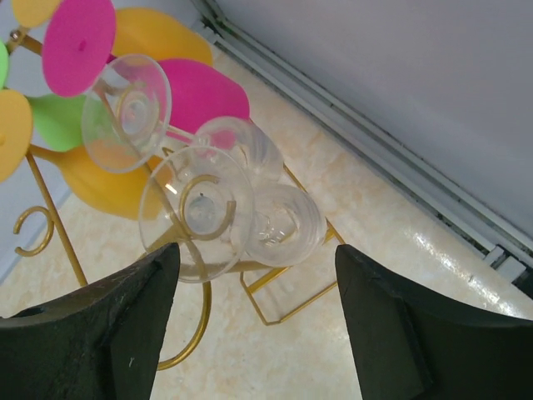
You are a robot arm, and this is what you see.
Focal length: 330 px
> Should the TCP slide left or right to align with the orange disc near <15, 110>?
My answer: left.
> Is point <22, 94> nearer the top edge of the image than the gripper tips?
Yes.
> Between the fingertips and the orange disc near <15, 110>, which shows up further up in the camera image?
The orange disc near <15, 110> is further up in the camera image.
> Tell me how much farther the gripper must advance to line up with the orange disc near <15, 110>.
That'd be 123 millimeters.
